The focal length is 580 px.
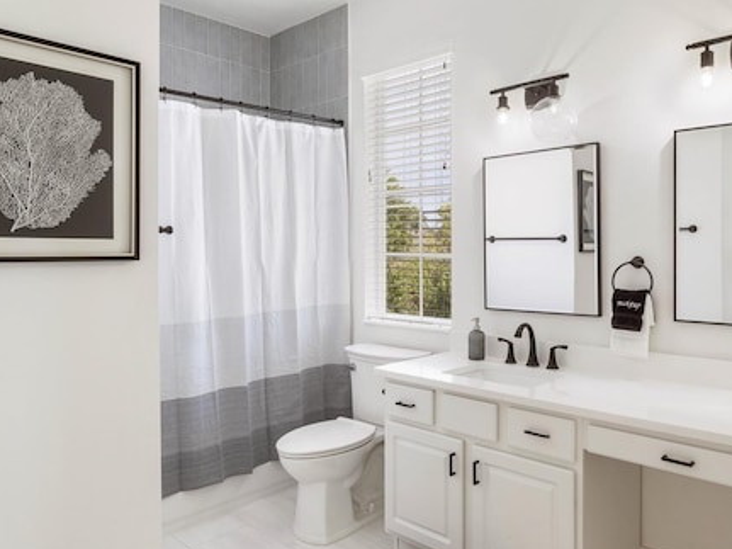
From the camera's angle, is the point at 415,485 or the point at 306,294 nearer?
the point at 415,485

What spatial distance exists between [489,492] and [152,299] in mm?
1417

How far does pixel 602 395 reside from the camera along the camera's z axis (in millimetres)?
2056

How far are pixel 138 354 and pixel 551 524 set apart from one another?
4.87 ft

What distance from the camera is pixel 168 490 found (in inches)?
115

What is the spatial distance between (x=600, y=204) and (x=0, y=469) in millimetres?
2193

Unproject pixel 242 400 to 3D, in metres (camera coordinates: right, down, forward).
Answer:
(-0.64, 0.66, 3.13)

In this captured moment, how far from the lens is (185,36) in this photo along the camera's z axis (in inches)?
141

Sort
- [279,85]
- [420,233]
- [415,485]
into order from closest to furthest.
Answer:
[415,485]
[420,233]
[279,85]

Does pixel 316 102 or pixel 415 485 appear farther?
pixel 316 102

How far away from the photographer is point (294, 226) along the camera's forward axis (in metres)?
3.33

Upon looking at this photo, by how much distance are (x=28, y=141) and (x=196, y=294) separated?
160 cm

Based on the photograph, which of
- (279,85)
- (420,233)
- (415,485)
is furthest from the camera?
(279,85)

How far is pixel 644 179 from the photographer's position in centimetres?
223

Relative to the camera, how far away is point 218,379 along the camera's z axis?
120 inches

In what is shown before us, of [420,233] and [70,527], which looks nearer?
[70,527]

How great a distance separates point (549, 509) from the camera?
2020 mm

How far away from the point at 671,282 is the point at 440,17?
5.79 ft

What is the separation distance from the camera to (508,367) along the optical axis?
8.46 ft

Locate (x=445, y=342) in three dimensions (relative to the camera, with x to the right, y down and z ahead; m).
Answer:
(0.43, 0.35, 3.02)

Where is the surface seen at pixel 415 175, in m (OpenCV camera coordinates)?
(0.28, -0.56, 3.23)

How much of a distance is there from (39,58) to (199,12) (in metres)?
2.46

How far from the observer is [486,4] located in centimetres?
273
